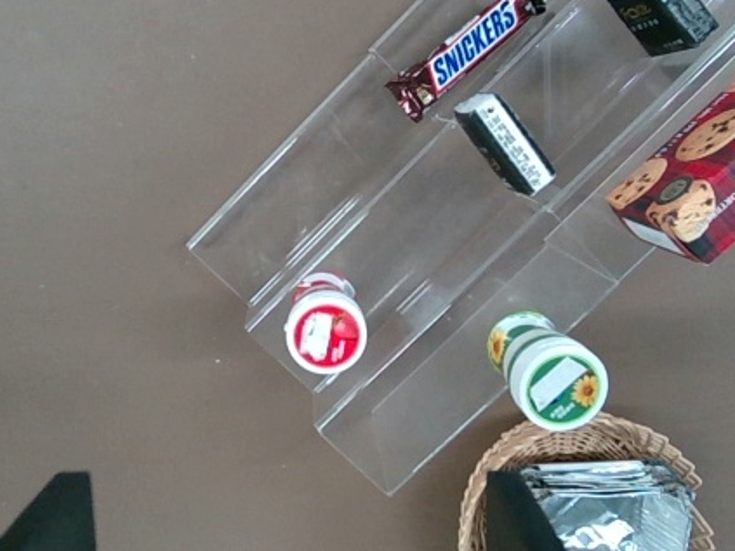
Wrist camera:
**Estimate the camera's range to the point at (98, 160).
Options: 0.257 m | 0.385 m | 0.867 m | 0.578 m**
0.578 m

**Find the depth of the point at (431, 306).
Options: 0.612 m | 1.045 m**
0.612 m

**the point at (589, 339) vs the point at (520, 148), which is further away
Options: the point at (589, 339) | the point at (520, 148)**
the point at (589, 339)

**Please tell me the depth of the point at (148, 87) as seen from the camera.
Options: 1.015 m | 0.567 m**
0.567 m

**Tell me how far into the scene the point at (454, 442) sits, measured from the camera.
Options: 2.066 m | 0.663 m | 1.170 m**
0.663 m

